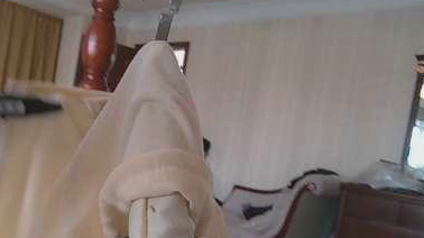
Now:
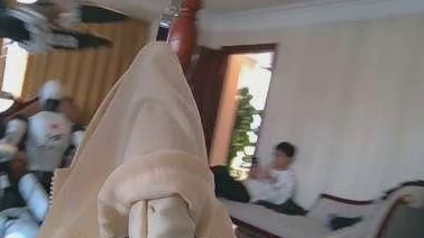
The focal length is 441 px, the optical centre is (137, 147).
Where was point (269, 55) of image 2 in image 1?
[183, 53]
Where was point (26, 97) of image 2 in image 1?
out of view
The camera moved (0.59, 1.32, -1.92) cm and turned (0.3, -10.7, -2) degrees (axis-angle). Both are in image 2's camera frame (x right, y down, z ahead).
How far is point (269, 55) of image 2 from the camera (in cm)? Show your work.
Same point in image 1: (183, 53)
Lens distortion: small
Without the rotation = (183, 53) rotated by (-0.3, 10.7, 2) degrees = (272, 55)
Disparity in x = 272 - 269 = 3 px, too small to triangulate
Depth by eye ≈ 497.6 cm
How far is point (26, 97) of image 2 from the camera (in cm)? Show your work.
Same point in image 1: out of view, so can't triangulate
Depth by eye ≈ 518.1 cm
